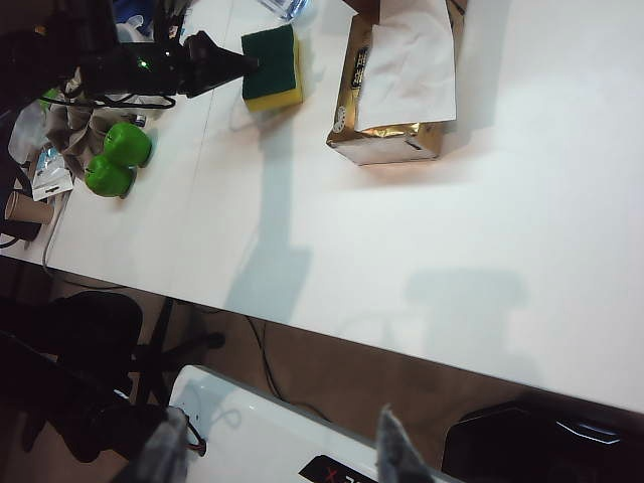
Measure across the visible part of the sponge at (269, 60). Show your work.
True size ≈ 10.5 cm
Edges: (267, 30), (273, 108)
Size in the image = √((273 − 267)² + (108 − 30)²) = 78 px
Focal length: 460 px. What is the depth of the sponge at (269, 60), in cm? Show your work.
Depth = focal length × true size / size in the image = 460 × 10.5 / 78 = 61.9 cm
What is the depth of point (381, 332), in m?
0.415
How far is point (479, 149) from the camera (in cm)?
38.7
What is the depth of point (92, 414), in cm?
49.4
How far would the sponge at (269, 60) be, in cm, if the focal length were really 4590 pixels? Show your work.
Depth = focal length × true size / size in the image = 4590 × 10.5 / 78 = 617.9 cm
